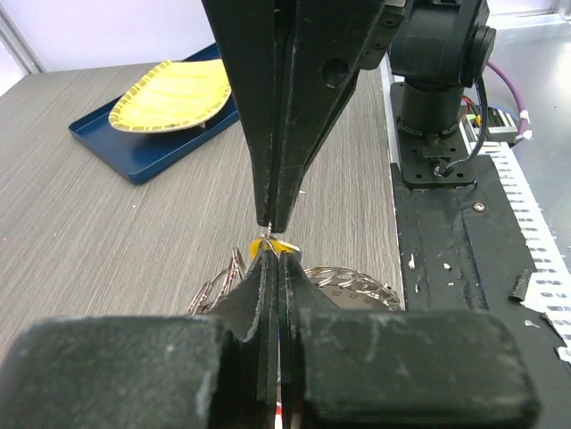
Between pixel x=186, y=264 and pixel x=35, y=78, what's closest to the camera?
pixel x=186, y=264
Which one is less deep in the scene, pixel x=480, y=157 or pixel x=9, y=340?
pixel x=9, y=340
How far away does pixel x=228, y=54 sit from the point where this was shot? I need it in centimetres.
roughly 10.2 centimetres
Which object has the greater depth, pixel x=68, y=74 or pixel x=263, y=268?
pixel x=68, y=74
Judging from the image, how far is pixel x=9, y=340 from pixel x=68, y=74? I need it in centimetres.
roughly 56.5 centimetres
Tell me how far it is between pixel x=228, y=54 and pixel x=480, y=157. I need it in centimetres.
roughly 34.9 centimetres
